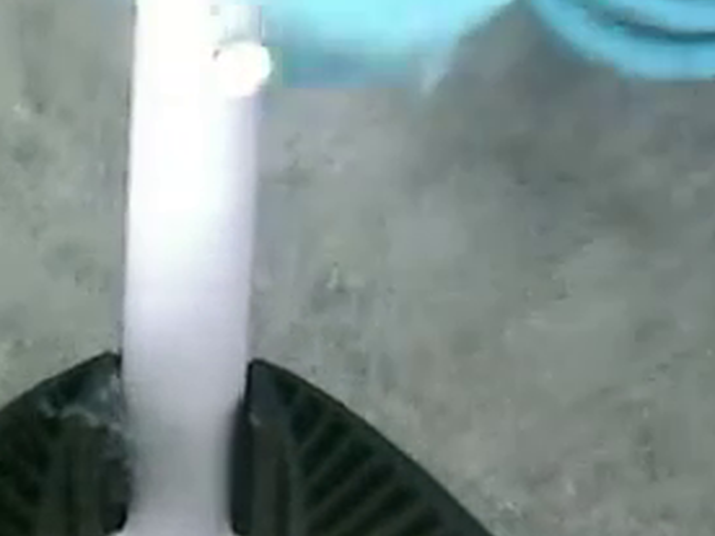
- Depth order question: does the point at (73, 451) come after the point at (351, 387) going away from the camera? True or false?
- False
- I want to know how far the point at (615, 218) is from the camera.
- 21 centimeters
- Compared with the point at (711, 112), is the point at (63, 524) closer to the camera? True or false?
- True
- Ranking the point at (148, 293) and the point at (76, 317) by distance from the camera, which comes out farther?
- The point at (76, 317)
